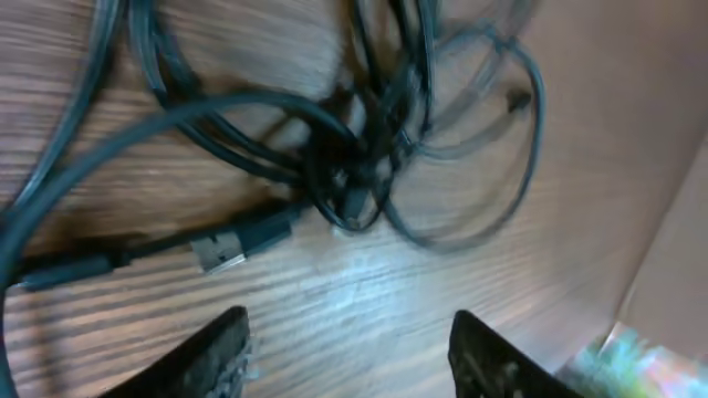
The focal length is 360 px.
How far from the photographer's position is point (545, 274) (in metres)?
0.31

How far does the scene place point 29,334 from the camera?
9.3 centimetres

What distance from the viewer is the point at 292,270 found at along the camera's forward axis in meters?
0.14

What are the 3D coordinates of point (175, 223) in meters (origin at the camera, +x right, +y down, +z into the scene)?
(-0.052, 0.007, 0.105)

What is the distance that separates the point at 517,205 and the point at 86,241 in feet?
0.72

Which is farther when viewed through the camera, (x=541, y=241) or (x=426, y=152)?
(x=541, y=241)

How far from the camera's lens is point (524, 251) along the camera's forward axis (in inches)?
10.30

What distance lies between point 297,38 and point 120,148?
5.7cm

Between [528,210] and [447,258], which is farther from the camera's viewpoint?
[528,210]

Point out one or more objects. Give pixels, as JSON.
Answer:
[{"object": "cables", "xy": [354, 166]}]

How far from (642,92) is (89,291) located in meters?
0.37

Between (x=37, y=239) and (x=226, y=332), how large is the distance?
54 mm

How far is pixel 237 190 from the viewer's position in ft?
0.37

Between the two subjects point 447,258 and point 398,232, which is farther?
point 447,258

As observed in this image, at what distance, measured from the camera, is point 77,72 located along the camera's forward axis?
0.260ft

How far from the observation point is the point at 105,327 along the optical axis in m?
0.10

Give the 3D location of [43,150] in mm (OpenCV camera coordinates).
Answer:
(-71, -11, 81)

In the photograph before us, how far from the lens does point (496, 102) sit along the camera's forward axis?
0.17 m
